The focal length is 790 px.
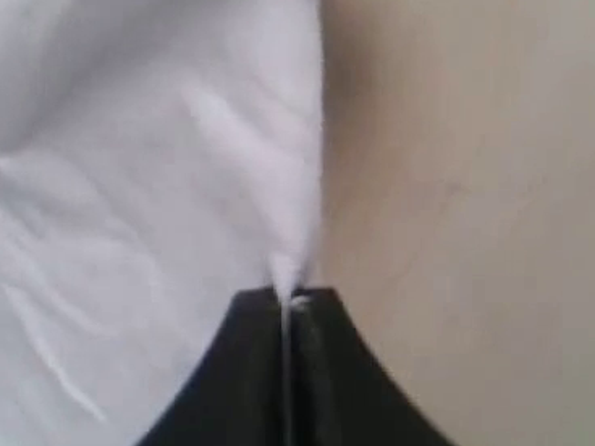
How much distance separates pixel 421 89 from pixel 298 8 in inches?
1.07

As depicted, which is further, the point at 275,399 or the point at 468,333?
the point at 468,333

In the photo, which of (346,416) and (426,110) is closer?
(346,416)

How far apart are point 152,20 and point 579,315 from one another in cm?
9.4

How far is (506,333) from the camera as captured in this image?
0.503 feet

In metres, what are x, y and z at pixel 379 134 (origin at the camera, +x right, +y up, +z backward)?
(0.015, 0.016, -0.147)

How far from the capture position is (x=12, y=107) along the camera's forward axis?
0.529 feet

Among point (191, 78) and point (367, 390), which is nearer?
point (367, 390)

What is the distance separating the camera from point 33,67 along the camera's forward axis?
15.3 centimetres

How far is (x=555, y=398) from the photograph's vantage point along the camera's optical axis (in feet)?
0.508

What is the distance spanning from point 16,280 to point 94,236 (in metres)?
0.026

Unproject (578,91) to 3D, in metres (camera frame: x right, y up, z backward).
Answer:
(0.046, 0.022, -0.131)

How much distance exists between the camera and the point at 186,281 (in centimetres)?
16.4

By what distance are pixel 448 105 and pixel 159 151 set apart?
2.24 inches

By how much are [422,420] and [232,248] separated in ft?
0.249

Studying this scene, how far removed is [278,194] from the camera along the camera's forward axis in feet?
0.464

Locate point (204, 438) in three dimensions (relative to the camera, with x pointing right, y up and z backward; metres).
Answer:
(-0.009, -0.021, -0.080)

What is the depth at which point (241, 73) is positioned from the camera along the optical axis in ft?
0.459

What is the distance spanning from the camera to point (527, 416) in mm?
159

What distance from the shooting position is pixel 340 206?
0.155m
